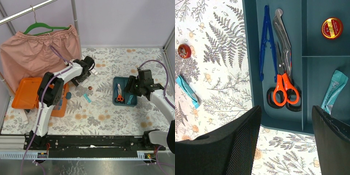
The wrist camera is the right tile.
1. Depth of the teal sachet at (x=333, y=90) from the viewer?
7.7 inches
2. ok so the spot at pixel (x=297, y=82) and the red-gold tin at (x=332, y=28), which one is further away from the camera in this shot
The spot at pixel (x=297, y=82)
3. Is the spot at pixel (x=245, y=9) nearer the camera than the spot at pixel (x=346, y=41) is? Reply YES or NO.
NO
4. am i right that the spot at pixel (x=262, y=95) is further from camera than the spot at pixel (x=343, y=53)
Reply YES or NO.
YES
5. Depth estimate for the spot at pixel (x=179, y=82), please.
14.0 inches
